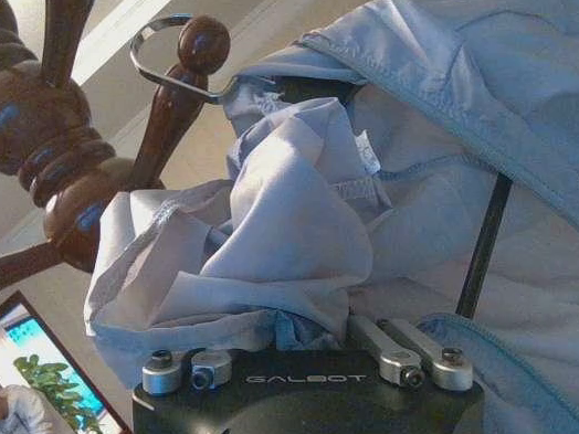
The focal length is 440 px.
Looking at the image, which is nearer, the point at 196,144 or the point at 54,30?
the point at 54,30

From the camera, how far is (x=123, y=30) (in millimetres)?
2302

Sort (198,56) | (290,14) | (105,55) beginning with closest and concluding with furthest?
(198,56)
(105,55)
(290,14)

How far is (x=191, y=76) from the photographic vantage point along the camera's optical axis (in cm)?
26.3

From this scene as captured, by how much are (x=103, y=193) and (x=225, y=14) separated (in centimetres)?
295.1

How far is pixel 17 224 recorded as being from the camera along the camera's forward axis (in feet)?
11.398

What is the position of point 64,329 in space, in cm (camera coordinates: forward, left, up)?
(365.8, 193.9, -97.3)

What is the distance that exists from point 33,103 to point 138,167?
0.084m

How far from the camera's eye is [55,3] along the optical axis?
26.6cm

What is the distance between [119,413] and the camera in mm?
3652

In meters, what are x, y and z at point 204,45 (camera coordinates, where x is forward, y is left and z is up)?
(0.251, 0.049, 0.100)

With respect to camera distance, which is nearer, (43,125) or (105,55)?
(43,125)

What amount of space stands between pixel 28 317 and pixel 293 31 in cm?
328.5

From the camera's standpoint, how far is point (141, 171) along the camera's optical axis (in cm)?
29.4

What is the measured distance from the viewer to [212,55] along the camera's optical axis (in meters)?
0.255

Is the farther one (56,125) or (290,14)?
(290,14)

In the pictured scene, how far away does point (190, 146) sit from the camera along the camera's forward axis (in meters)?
3.367

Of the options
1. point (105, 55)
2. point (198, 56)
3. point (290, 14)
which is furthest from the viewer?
point (290, 14)

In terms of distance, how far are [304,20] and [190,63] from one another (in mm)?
3259

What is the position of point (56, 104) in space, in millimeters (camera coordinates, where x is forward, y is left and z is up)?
(296, 163, 79)

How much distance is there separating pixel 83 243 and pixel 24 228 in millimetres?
3834

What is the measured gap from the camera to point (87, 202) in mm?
283

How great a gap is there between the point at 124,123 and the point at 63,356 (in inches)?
82.46
